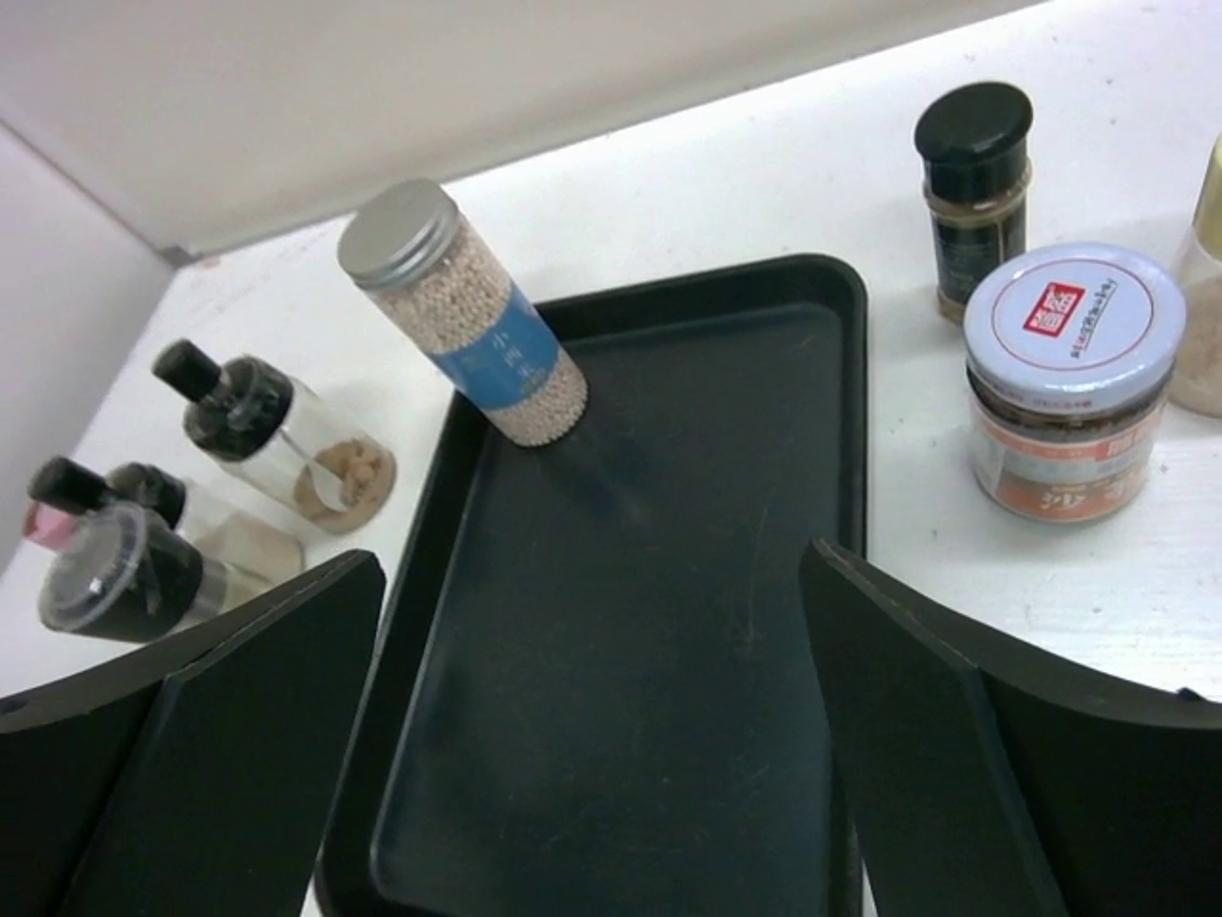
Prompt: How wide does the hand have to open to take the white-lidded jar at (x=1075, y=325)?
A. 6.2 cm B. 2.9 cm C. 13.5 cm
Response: A. 6.2 cm

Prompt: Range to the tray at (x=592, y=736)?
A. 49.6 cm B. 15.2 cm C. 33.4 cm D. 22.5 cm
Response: C. 33.4 cm

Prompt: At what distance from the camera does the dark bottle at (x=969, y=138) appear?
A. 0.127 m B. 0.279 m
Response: B. 0.279 m

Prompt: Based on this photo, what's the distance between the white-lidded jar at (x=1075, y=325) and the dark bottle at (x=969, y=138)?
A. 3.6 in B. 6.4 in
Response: A. 3.6 in

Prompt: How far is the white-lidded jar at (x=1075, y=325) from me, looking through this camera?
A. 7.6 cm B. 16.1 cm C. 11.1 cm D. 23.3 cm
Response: D. 23.3 cm

